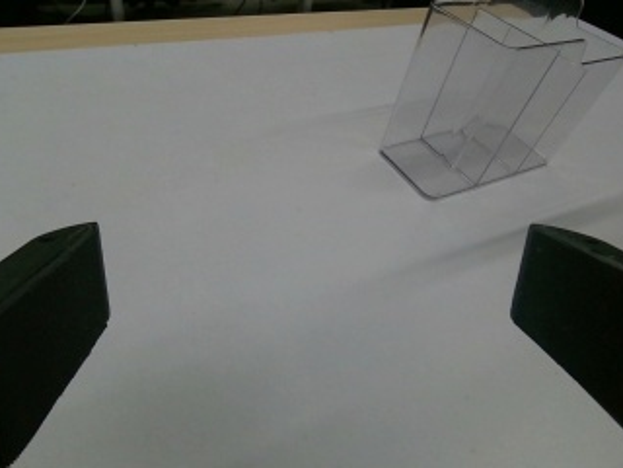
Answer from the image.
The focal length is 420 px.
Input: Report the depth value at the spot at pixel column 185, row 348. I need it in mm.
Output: 185 millimeters
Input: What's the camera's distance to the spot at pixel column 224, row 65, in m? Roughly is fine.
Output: 0.36 meters
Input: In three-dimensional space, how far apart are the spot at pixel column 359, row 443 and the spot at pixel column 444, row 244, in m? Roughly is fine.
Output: 0.13 meters
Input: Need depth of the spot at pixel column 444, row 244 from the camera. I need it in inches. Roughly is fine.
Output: 10 inches
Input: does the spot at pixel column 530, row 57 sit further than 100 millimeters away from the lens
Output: yes
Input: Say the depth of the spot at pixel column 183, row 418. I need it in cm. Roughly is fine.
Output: 17 centimeters
